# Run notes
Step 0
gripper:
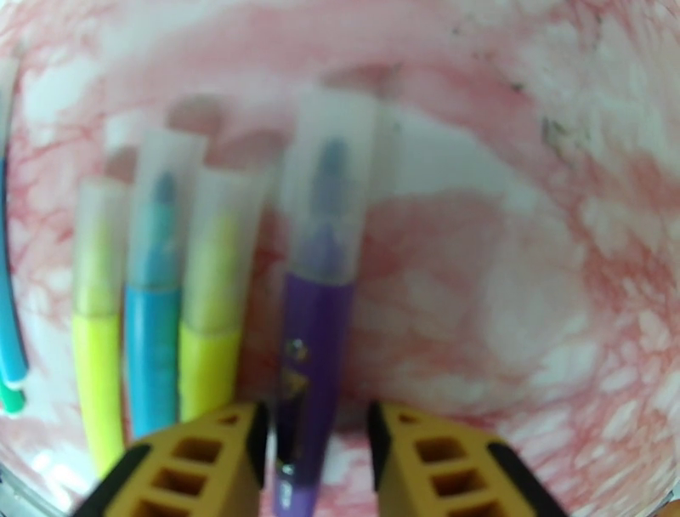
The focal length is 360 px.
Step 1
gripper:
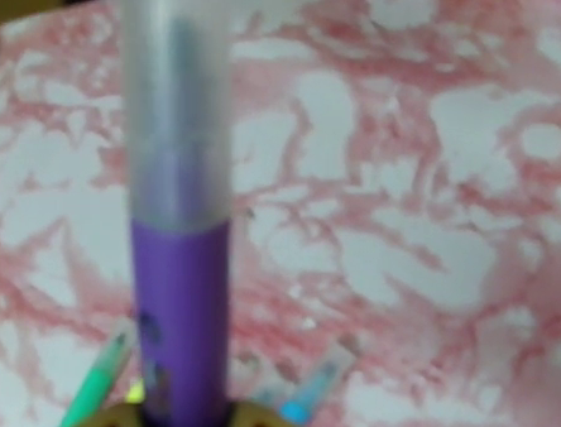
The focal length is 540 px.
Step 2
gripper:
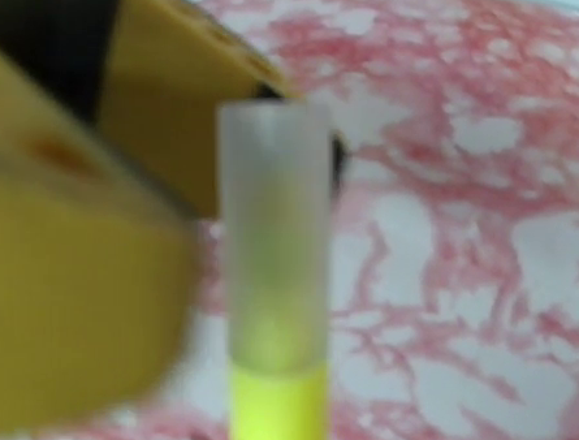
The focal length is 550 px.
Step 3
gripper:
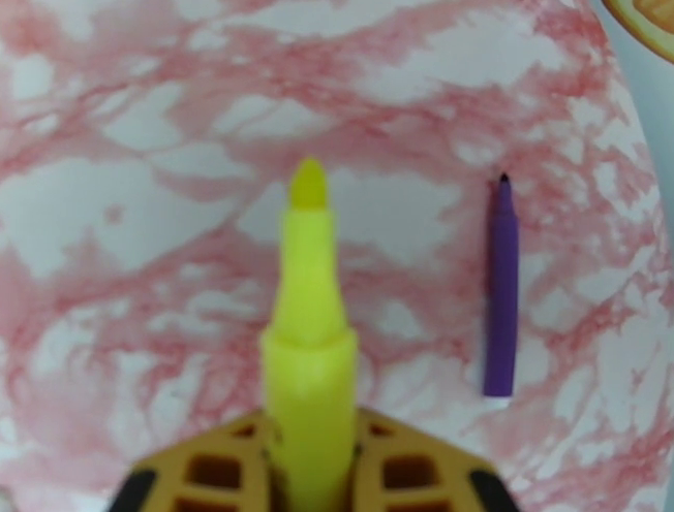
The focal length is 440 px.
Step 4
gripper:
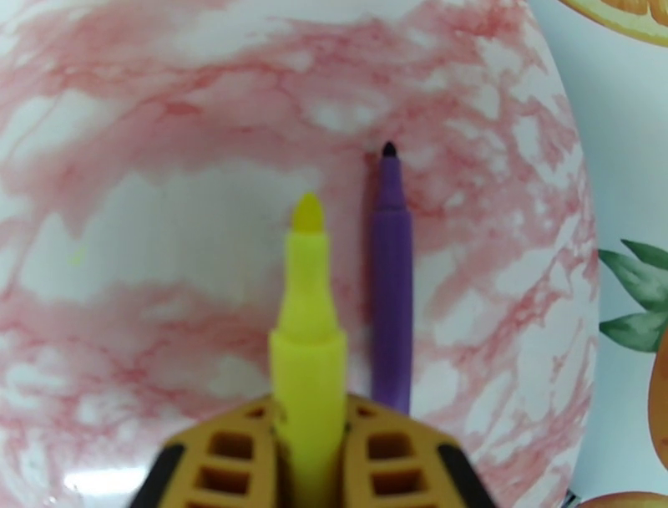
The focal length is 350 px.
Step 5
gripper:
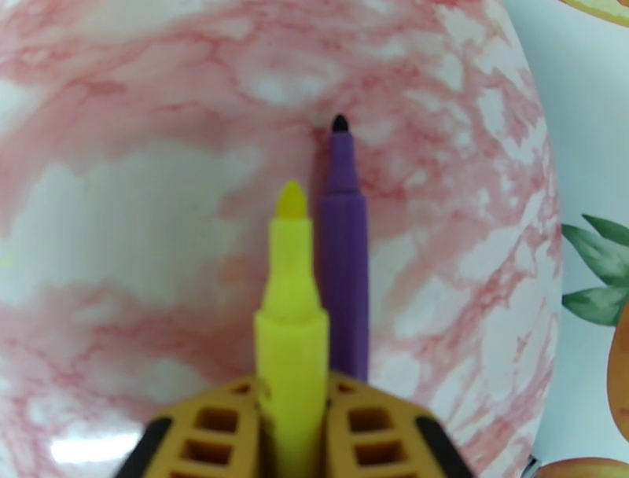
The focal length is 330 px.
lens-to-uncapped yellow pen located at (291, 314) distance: 5.8 centimeters
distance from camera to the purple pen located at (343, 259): 9.5 centimeters
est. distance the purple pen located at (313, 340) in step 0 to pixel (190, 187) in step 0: 4.5 centimeters
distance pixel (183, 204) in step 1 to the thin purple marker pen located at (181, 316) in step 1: 1.6 centimeters
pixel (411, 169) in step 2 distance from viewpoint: 34.6 centimeters
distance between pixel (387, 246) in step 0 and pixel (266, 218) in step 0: 2.8 centimeters
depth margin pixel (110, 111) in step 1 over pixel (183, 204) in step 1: 30.1 centimeters
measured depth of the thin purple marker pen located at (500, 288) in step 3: 20.2 centimeters
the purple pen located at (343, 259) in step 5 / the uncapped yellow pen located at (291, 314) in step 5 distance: 4.0 centimeters
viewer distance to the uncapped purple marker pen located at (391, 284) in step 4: 11.5 centimeters
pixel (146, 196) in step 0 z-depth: 7.9 centimeters
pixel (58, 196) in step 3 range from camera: 17.0 centimeters
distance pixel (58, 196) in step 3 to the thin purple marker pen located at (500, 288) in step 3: 21.8 centimeters
